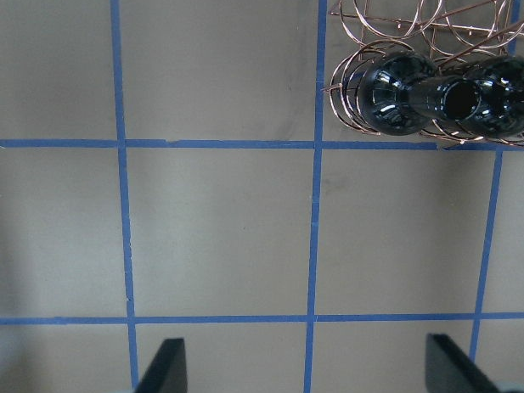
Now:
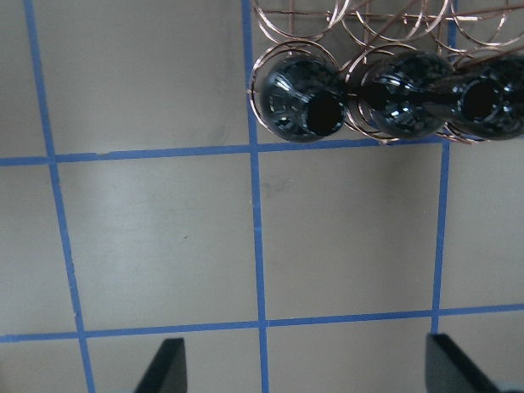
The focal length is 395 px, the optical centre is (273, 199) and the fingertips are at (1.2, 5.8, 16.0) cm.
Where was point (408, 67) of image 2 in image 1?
[500, 70]
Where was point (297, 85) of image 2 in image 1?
[405, 79]
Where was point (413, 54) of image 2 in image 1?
[499, 59]
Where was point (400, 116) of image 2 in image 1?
[489, 115]
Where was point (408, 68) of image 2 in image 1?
[501, 70]
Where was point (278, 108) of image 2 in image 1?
[379, 100]
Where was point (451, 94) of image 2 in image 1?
out of view
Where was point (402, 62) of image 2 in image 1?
[492, 66]
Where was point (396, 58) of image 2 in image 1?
[483, 62]
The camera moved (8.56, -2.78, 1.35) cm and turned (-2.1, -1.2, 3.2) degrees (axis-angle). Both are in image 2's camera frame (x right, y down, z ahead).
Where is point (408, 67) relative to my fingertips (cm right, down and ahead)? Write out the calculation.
Match in image 1: (500, 70)
Lens distortion: small
Without the rotation = (500, 70) rotated by (2.1, 1.2, -3.2) degrees = (506, 39)
Disparity in x = 506 - 408 = 98 px
Pixels from centre = 506 - 273 = 233 px
Depth = (focal length * move right - pixels from centre * move ahead) / disparity = (395 * 8.56 - 233 * 1.35) / 98 = (3381.2 - 314.55) / 98 = 3066.65 / 98 = 31.3 cm
Right of the camera = (x - centre x) * depth / focal length = (408 - 273) * 31.3 / 395 = 10.7 cm
Down from the camera = (y - centre y) * depth / focal length = (67 - 199) * 31.3 / 395 = -10.5 cm
Offset = (right, down, depth) - fingertips = (10.7, -10.5, 31.3) - (1.2, 5.8, 16.0) = (9.5, -16.3, 15.3) cm
If I closed now, would that point be between the fingertips? no
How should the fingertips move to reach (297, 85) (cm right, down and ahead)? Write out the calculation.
Match in image 1: (405, 79)
Lens distortion: small
Without the rotation = (405, 79) rotated by (2.1, 1.2, -3.2) degrees = (408, 54)
Disparity in x = 408 - 297 = 111 px
Pixels from centre = 408 - 273 = 135 px
Depth = (focal length * move right - pixels from centre * move ahead) / disparity = (395 * 8.56 - 135 * 1.35) / 111 = (3381.2 - 182.25) / 111 = 3198.95 / 111 = 28.8 cm
Right of the camera = (x - centre x) * depth / focal length = (297 - 273) * 28.8 / 395 = 1.7 cm
Down from the camera = (y - centre y) * depth / focal length = (85 - 199) * 28.8 / 395 = -8.3 cm
Offset = (right, down, depth) - fingertips = (1.7, -8.3, 28.8) - (1.2, 5.8, 16.0) = (0.5, -14.1, 12.8) cm
If I closed now, would that point be between the fingertips? no
